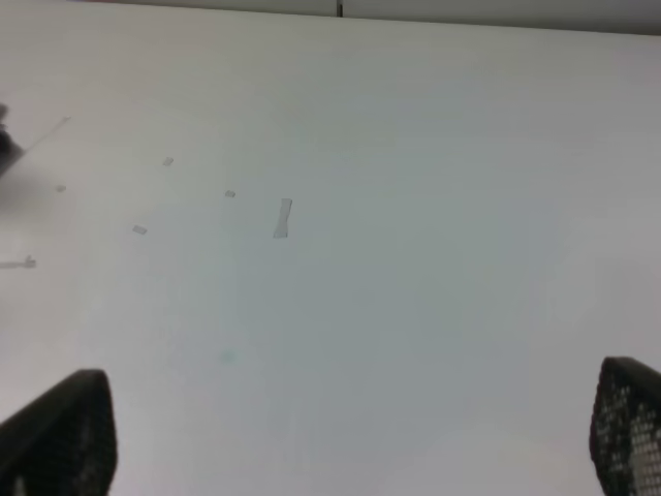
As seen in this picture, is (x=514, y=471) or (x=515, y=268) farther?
(x=515, y=268)

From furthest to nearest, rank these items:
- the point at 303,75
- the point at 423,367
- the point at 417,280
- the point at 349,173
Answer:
1. the point at 303,75
2. the point at 349,173
3. the point at 417,280
4. the point at 423,367

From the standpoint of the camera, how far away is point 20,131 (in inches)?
21.31

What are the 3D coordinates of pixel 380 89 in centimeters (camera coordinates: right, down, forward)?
(4.3, -14.6, 57.8)

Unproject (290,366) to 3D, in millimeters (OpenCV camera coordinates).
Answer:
(-27, 76, 406)

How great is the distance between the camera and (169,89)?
0.576 m

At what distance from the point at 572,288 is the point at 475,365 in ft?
0.315

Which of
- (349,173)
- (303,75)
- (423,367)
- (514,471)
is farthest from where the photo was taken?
(303,75)

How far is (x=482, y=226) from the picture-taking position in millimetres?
477

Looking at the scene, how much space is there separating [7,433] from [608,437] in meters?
0.090

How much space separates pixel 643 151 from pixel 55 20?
1.873 feet

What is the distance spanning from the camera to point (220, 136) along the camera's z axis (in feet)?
1.767

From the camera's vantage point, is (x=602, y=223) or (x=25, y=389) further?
(x=602, y=223)

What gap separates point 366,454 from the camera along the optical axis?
372mm

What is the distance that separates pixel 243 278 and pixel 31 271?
0.496 feet

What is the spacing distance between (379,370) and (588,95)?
0.337 meters

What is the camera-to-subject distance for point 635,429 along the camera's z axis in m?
0.096

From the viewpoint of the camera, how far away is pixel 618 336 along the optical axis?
1.375 feet

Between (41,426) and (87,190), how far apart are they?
44.8 centimetres

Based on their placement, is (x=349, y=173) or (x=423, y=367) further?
(x=349, y=173)

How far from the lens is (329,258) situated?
0.459 m

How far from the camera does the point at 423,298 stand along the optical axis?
1.437 feet

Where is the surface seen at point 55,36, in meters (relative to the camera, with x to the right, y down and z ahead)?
(-0.273, -0.209, 0.625)
